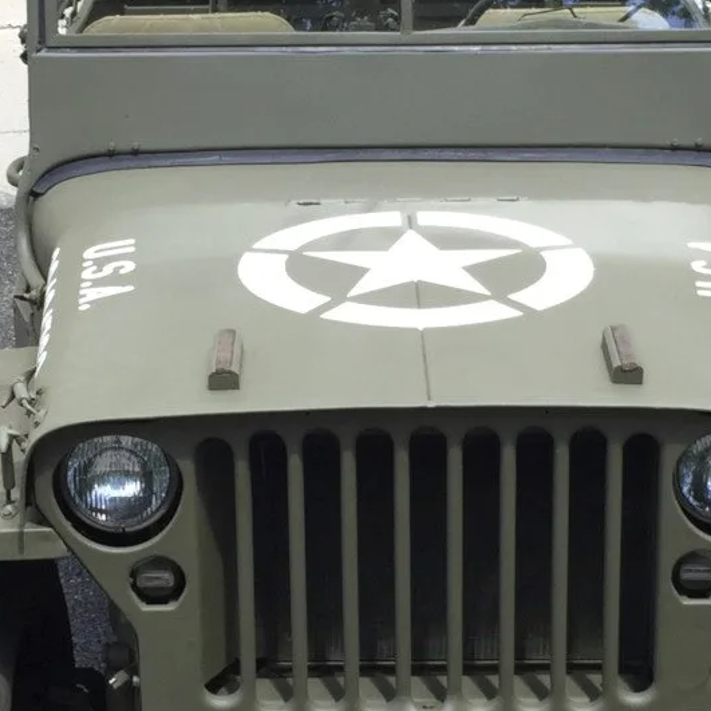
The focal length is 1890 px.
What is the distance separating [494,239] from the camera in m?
3.25

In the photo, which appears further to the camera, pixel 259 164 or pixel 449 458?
pixel 259 164

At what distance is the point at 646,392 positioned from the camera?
104 inches

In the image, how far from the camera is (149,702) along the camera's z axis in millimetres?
2798

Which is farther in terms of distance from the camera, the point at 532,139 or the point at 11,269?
the point at 11,269

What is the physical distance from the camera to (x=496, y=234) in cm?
327

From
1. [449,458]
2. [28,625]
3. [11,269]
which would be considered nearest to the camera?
[449,458]

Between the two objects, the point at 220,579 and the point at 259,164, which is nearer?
the point at 220,579

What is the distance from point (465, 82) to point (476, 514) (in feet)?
3.97

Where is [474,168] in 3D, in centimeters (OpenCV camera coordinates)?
(23, -36, 367)

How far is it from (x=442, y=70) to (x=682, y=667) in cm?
145

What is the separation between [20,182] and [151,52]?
43 centimetres

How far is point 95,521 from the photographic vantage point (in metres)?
2.73

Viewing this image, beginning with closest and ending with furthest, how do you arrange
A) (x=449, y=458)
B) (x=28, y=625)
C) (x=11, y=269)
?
1. (x=449, y=458)
2. (x=28, y=625)
3. (x=11, y=269)

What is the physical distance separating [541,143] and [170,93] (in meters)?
0.75

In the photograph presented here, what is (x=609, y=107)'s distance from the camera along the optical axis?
3.78 m

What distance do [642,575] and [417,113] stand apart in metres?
1.28

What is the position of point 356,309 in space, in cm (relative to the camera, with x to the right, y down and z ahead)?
(0, -7, 295)

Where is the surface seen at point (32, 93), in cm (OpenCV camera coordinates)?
(-65, -53, 384)

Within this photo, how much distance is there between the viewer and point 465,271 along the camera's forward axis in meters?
3.10

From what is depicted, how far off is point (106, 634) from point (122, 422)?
1978 mm

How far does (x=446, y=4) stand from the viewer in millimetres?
3883

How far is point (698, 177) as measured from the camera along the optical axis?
3664 mm
